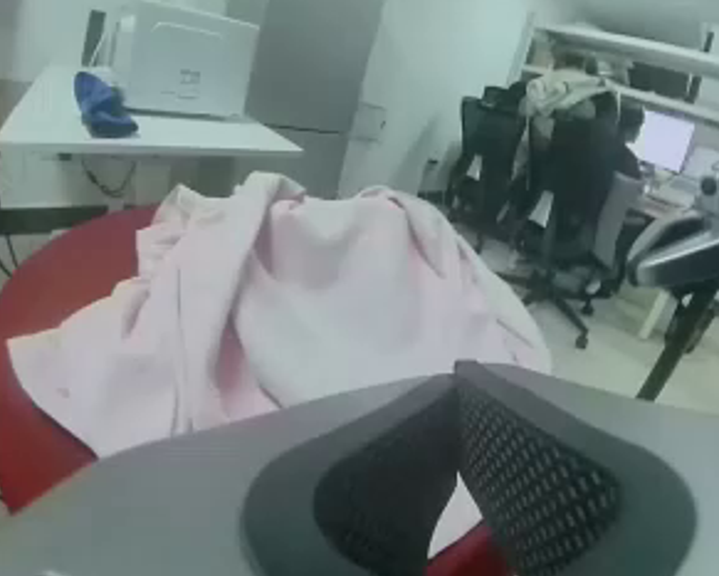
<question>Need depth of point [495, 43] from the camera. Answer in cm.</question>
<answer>229.7 cm</answer>
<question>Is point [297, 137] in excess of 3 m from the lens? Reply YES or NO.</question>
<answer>NO</answer>
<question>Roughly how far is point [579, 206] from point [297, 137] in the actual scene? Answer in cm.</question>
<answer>120.1 cm</answer>
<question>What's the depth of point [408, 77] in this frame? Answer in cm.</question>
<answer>193.9 cm</answer>
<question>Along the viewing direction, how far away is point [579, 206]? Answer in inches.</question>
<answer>52.5 in</answer>
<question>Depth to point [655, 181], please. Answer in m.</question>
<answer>1.729 m</answer>
